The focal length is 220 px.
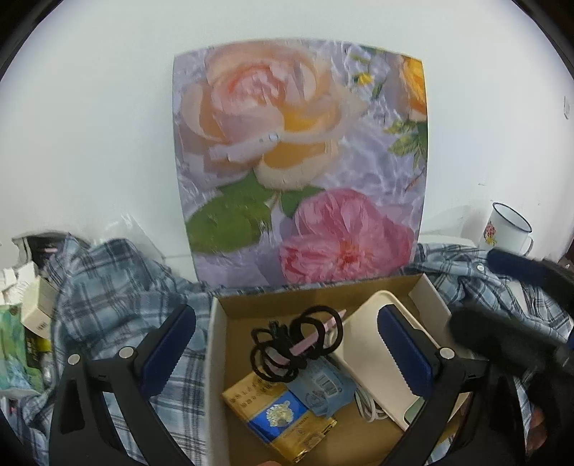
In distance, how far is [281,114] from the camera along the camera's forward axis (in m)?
0.194

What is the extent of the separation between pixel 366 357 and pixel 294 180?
0.180m

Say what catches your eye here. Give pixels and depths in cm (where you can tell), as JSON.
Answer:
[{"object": "cardboard box", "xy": [215, 344], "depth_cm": 17.0}, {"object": "rose poster", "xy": [298, 161], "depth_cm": 21.5}, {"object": "plaid shirt", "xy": [100, 287], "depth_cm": 18.9}, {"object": "white cable", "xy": [366, 409]}, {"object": "enamel mug", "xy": [506, 229]}, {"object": "cream phone case", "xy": [373, 355], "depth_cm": 15.0}]

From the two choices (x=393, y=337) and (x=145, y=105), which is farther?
(x=145, y=105)

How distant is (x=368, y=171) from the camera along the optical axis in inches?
8.73

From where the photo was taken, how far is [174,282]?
0.262 metres

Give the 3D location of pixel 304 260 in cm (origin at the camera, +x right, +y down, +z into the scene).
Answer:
(2.1, 2.2, 26.1)

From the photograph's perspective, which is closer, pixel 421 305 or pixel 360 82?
pixel 360 82

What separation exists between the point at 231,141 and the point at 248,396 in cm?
23.5

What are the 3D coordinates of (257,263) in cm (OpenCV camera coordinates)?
(-3.5, 2.6, 25.9)

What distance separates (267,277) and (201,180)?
0.454 feet

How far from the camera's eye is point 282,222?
0.790 ft

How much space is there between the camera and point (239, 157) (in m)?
0.210

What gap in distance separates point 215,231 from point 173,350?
17.2 cm

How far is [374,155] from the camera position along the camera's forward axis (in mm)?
214

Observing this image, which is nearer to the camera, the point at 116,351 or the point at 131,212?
the point at 116,351

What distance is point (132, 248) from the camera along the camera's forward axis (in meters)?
0.238

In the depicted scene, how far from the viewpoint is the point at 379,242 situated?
257 millimetres
